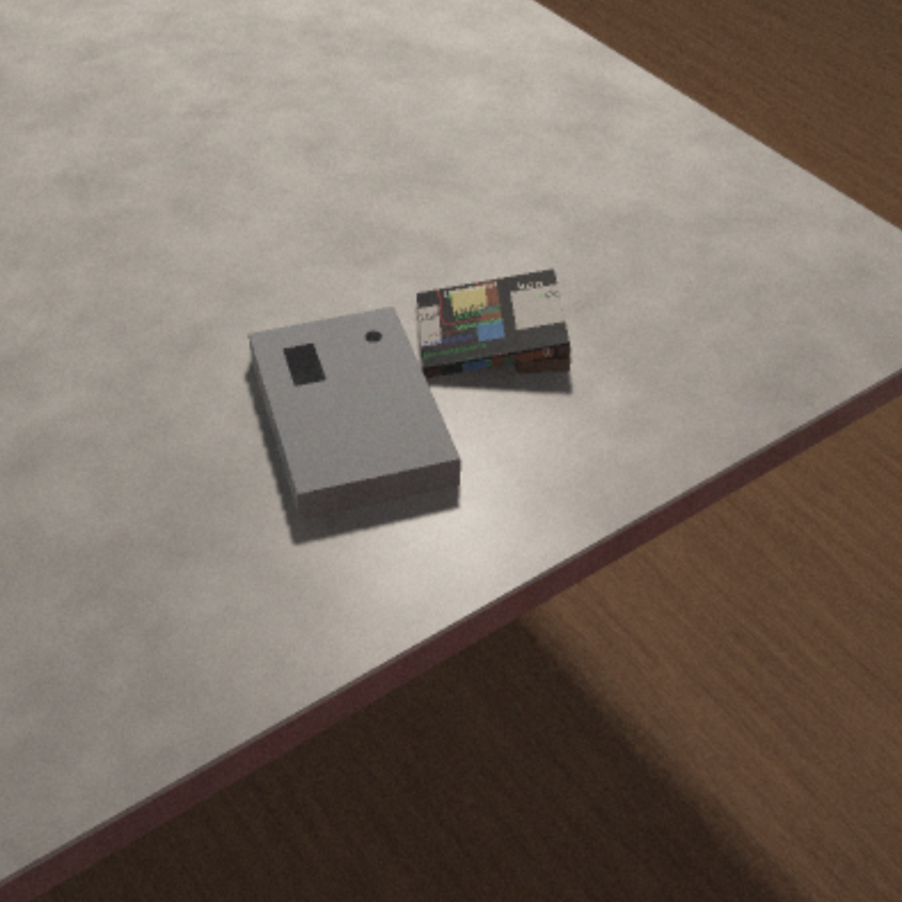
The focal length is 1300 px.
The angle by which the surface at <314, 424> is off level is 0 deg.
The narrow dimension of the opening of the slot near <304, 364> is 22 millimeters.
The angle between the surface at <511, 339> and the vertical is 80 deg.
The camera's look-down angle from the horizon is 46 deg.
